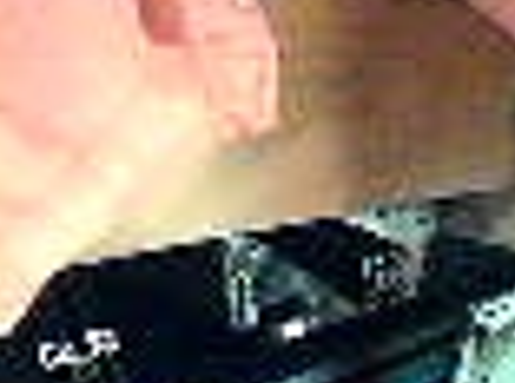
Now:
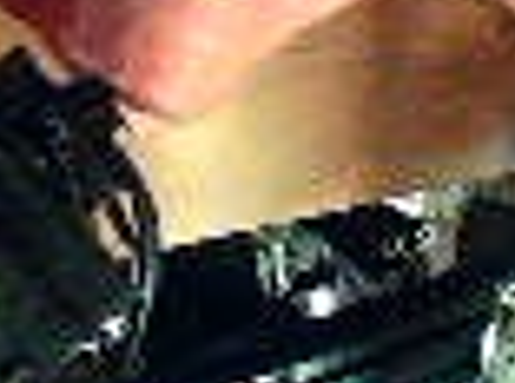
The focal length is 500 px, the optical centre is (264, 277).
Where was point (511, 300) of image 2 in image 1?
[485, 320]
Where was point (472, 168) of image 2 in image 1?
[449, 180]
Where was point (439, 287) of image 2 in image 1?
[410, 308]
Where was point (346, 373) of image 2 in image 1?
out of view
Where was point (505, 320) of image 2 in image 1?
[478, 340]
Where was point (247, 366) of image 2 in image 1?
out of view
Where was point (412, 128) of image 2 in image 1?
[394, 139]
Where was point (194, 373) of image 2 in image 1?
out of view
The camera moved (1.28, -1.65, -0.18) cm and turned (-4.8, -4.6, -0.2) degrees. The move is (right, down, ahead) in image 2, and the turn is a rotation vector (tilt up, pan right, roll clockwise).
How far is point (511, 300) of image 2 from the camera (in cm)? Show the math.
Match in image 1: (485, 320)
Lens distortion: too large to triangulate
Depth by eye ≈ 38.6 cm
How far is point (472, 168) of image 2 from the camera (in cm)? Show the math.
Match in image 1: (449, 180)
Lens distortion: too large to triangulate
Depth by eye ≈ 24.9 cm
